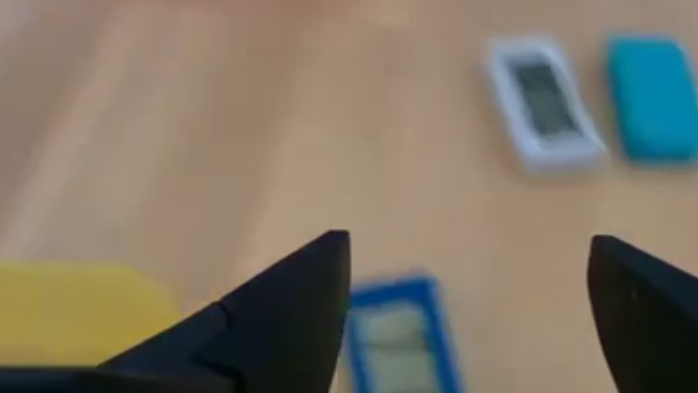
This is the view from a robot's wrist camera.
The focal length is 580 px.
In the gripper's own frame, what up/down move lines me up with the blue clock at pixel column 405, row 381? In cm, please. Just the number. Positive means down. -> 7.9
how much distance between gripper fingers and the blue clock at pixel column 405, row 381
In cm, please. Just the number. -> 9.8
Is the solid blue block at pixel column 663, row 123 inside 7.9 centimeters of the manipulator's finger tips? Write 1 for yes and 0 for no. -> 0
